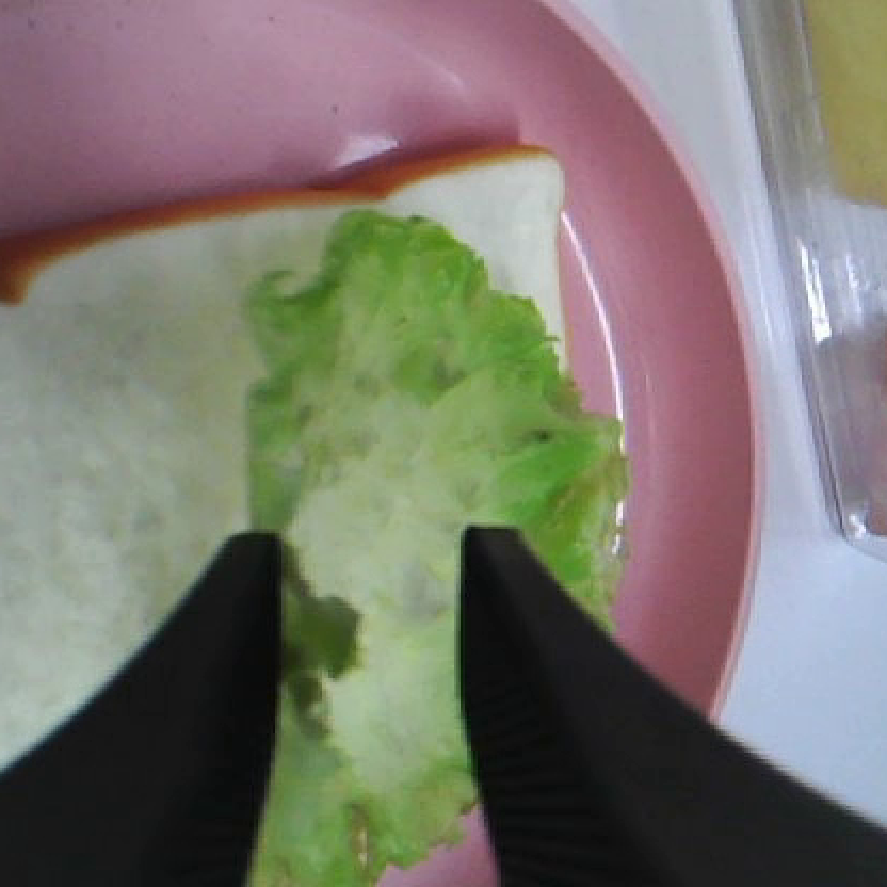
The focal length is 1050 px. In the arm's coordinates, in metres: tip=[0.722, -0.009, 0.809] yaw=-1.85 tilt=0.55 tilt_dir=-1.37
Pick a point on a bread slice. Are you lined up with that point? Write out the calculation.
Bread slice: at (15, 480)
Spot straight below the gripper: (207, 498)
Error right in the image ≈ -0.027 m
Error up in the image ≈ 0.005 m
Image right, in the arm's axes = (cos(yaw), sin(yaw)) = (cos(-1.85), sin(-1.85)) = (-0.276, -0.961)
Image up, in the arm's axes = (-sin(yaw), cos(yaw)) = (0.961, -0.276)
Move = error right * image right + error up * image up = -0.027 * (-0.276, -0.961) + 0.005 * (0.961, -0.276) = (0.012, 0.025) m
Target = tip + move = (0.722, -0.009) + (0.012, 0.025) = (0.734, 0.016) m
Distance to move = sqrt(0.012^2 + 0.025^2) = 0.028 m
Lined up (within 0.02 m)? 0.028 >= 0.02, so no
